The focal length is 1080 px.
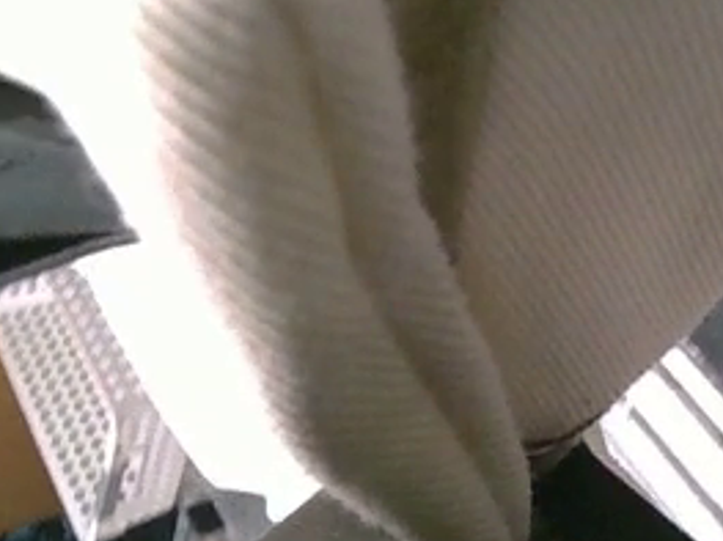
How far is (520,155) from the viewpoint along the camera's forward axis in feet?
0.304

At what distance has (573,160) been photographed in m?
0.093

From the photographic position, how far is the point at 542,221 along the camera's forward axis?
95 millimetres

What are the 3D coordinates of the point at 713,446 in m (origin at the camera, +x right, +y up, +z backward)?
(0.143, -0.072, -0.427)

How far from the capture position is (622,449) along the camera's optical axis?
47.7cm

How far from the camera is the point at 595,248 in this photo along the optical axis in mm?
97

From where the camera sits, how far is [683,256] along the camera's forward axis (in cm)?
10.0

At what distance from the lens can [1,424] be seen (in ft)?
4.286

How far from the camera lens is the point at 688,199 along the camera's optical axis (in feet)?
0.318

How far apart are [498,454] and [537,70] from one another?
0.032 meters

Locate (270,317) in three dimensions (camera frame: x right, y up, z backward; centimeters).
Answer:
(-0.6, -0.3, -7.2)

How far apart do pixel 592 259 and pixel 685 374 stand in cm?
35.6

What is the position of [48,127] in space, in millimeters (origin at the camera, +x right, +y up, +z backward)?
(-44, 21, -161)

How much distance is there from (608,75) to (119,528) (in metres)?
0.941

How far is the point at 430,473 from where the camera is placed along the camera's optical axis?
0.080 meters
